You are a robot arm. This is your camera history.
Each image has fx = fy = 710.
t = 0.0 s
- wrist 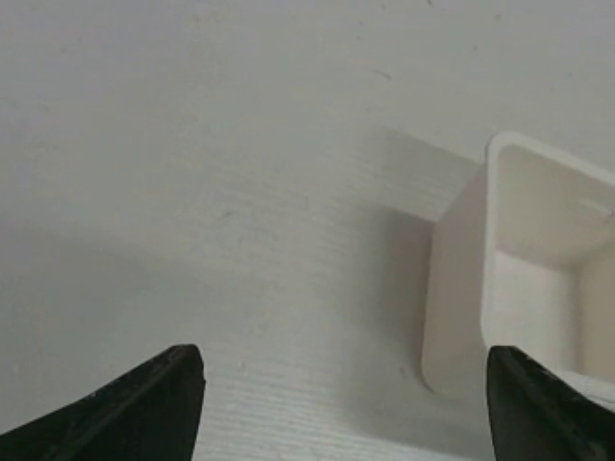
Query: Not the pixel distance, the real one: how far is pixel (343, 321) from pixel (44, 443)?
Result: roughly 19.0 centimetres
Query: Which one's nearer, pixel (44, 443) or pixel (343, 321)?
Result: pixel (44, 443)
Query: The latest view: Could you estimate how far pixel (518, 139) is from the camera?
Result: roughly 26.6 centimetres
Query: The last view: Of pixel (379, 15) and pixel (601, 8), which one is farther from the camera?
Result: pixel (601, 8)
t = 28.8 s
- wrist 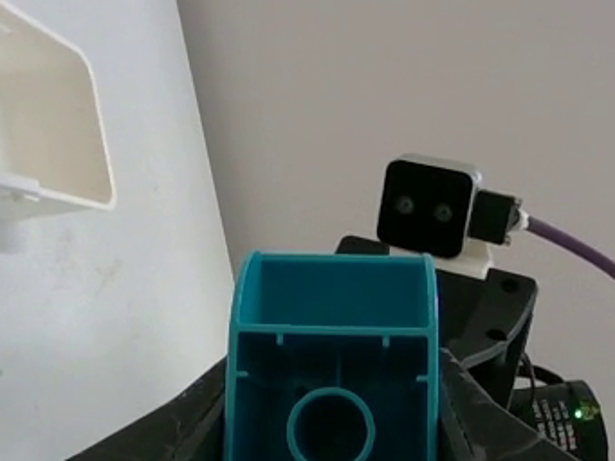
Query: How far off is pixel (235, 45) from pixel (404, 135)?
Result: roughly 23.6 centimetres
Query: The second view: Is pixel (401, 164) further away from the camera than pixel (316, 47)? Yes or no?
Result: no
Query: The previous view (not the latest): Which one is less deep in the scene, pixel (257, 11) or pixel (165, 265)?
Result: pixel (165, 265)
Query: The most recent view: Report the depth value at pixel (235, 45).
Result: roughly 88.8 centimetres
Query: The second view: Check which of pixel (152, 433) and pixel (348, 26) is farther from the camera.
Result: pixel (348, 26)
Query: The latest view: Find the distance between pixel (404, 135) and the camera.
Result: roughly 83.9 centimetres
